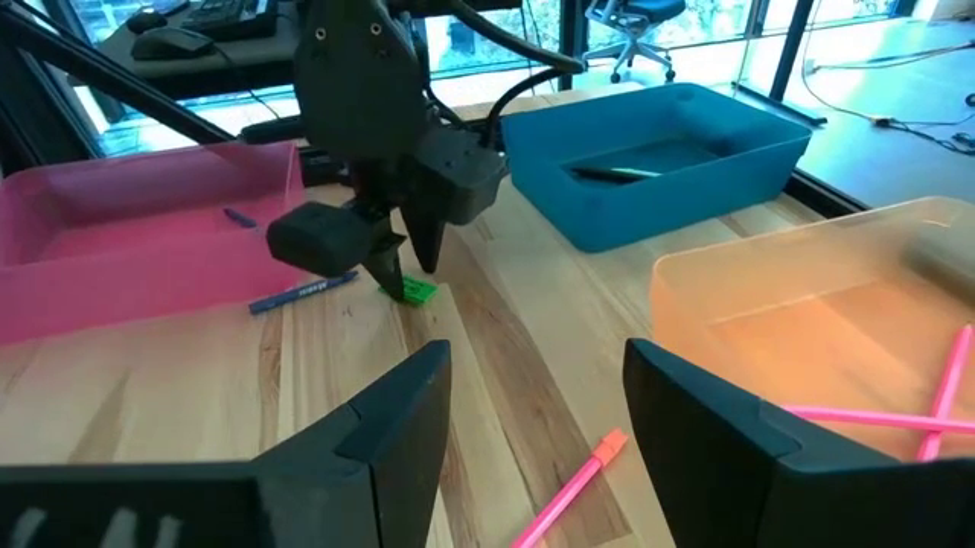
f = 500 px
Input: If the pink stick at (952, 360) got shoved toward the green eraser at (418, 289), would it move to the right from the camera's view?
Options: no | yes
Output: no
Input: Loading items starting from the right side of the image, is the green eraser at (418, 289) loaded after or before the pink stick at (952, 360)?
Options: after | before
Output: after
